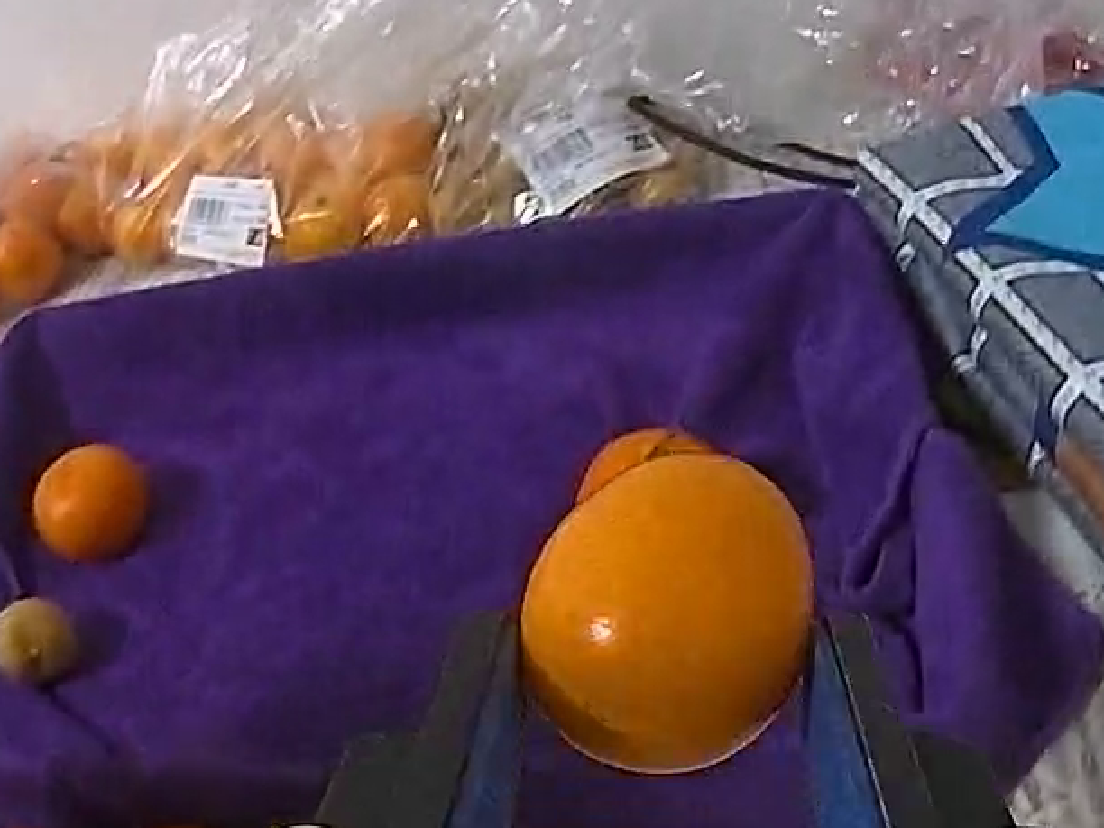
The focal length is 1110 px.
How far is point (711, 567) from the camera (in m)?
0.116
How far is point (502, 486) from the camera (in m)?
0.333
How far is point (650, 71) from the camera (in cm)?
42.8
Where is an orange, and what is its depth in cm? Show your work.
Location: (668, 603)
Edges: (666, 455), (666, 771)
Size in the image = 771 - 455 = 316 px
Actual size: about 3.5 cm
Depth = focal length * actual size / size in the image = 1110 * 3.5 / 316 = 12.3 cm
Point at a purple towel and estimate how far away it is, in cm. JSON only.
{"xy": [368, 441], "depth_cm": 35.7}
